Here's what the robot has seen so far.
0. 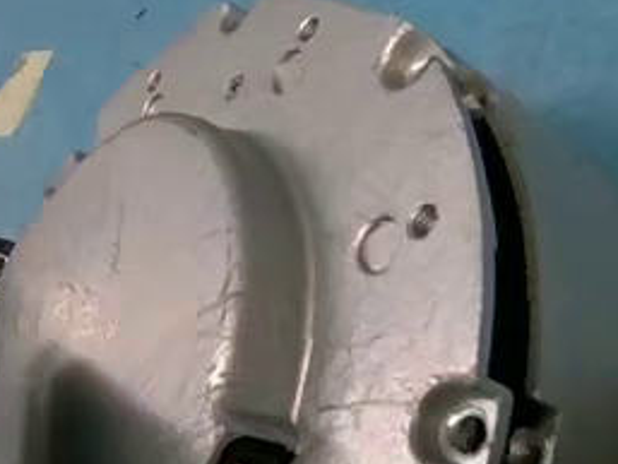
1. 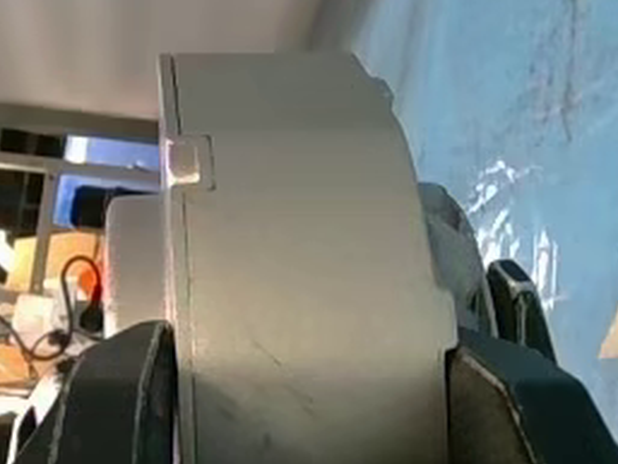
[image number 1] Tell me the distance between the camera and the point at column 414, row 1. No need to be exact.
Approx. 577 millimetres
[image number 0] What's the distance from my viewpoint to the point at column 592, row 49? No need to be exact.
Approx. 133 millimetres
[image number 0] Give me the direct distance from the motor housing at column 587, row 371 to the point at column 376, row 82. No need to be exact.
Approx. 33 millimetres
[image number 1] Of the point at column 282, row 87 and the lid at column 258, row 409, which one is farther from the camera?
The point at column 282, row 87
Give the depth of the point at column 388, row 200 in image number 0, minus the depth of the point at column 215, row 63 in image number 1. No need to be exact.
-29 millimetres
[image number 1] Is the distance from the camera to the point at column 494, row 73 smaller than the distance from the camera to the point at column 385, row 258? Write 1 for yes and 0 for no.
0
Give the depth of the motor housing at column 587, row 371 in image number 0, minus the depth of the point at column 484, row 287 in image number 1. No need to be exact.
-31 millimetres
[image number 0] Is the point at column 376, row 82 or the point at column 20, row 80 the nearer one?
The point at column 376, row 82
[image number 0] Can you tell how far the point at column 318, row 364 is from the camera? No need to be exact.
Approx. 85 millimetres
